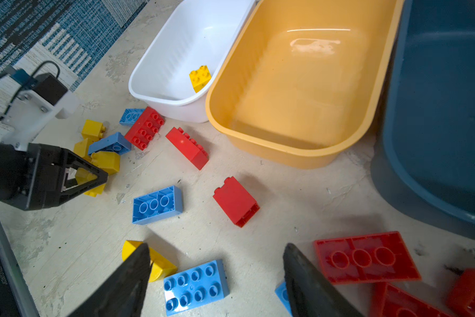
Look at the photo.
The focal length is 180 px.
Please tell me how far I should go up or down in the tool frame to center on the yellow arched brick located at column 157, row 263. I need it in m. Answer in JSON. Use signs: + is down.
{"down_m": 0.102}
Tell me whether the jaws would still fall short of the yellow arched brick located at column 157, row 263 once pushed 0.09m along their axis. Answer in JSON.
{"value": false}
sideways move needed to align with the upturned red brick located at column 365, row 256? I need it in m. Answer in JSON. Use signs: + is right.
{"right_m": 0.126}
